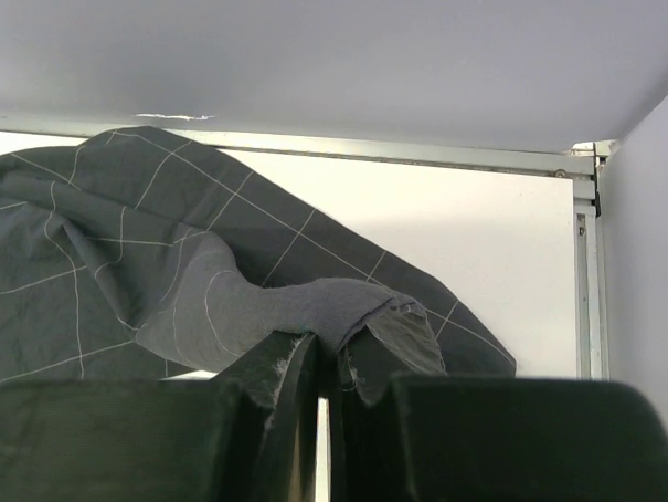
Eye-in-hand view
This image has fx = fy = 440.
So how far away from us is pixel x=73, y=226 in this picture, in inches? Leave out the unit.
18.9
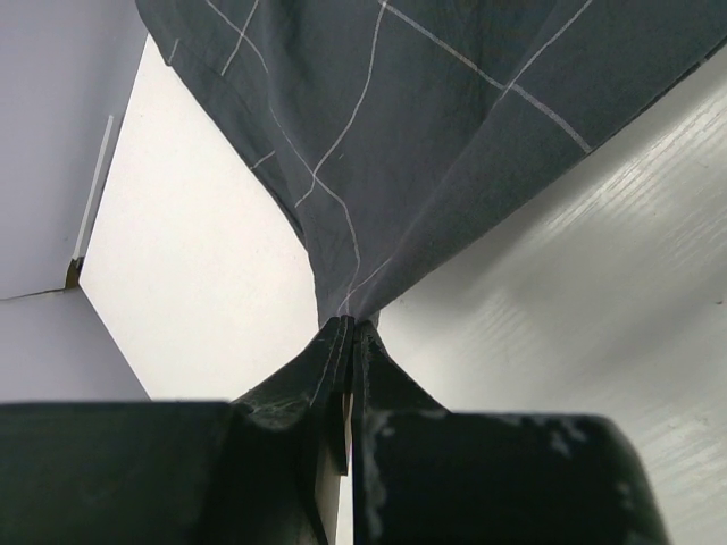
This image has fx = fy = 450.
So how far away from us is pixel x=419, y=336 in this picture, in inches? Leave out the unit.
8.7
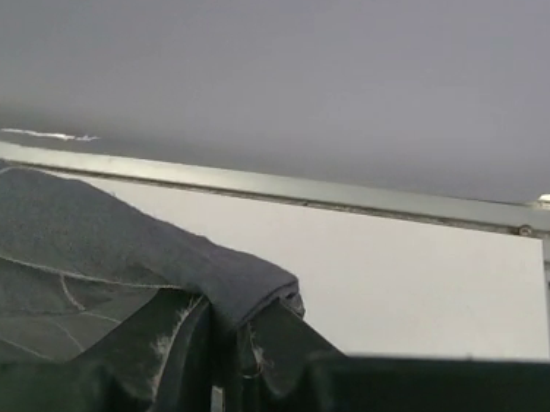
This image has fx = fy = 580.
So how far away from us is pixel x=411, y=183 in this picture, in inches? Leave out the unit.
21.0
